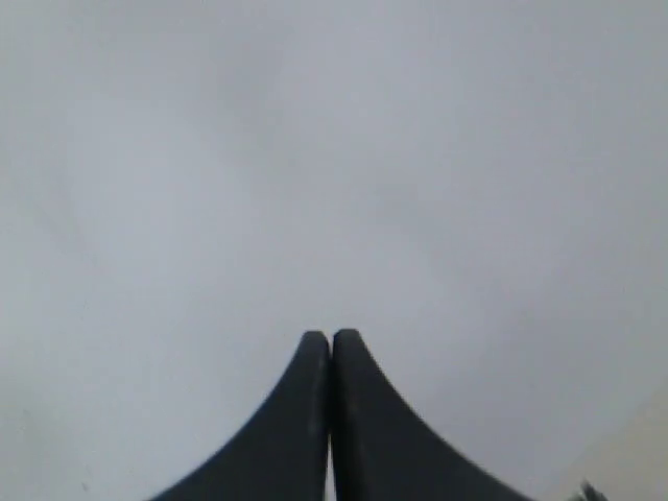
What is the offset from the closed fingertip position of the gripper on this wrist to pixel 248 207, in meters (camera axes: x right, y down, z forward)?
(-0.083, -0.053, 0.390)

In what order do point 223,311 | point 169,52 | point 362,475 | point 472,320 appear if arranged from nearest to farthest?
1. point 362,475
2. point 169,52
3. point 223,311
4. point 472,320

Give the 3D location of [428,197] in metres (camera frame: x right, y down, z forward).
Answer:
(0.097, -0.031, 0.522)

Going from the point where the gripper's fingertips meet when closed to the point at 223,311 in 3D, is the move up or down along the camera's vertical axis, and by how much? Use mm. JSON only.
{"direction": "down", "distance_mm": 52}

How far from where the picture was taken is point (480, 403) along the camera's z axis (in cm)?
63.9

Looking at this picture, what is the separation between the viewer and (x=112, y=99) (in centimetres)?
49.1

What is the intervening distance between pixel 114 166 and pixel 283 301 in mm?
210

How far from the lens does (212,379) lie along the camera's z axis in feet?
1.724

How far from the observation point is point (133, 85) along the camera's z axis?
49.0cm

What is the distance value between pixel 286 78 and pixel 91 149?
0.200 m

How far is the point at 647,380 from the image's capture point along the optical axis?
61.1 cm

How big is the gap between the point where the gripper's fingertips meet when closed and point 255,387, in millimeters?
430

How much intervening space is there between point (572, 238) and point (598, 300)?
0.080m

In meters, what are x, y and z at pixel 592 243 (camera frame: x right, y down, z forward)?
(0.301, 0.018, 0.602)

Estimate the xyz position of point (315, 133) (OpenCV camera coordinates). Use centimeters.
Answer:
(-1.7, -9.4, 50.4)

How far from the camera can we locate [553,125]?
0.551m

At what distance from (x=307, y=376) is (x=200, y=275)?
0.441 metres

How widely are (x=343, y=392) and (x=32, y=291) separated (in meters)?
0.532

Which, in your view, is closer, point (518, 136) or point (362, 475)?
point (362, 475)

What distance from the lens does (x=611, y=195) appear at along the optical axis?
592mm

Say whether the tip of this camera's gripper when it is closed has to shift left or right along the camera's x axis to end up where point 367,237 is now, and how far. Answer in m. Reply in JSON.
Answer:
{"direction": "right", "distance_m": 0.036}

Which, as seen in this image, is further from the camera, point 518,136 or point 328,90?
point 518,136

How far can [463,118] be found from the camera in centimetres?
51.1

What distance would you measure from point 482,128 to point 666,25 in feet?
0.753

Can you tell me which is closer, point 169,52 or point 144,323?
point 169,52

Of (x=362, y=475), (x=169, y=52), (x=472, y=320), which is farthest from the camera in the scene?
(x=472, y=320)

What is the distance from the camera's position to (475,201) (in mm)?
544
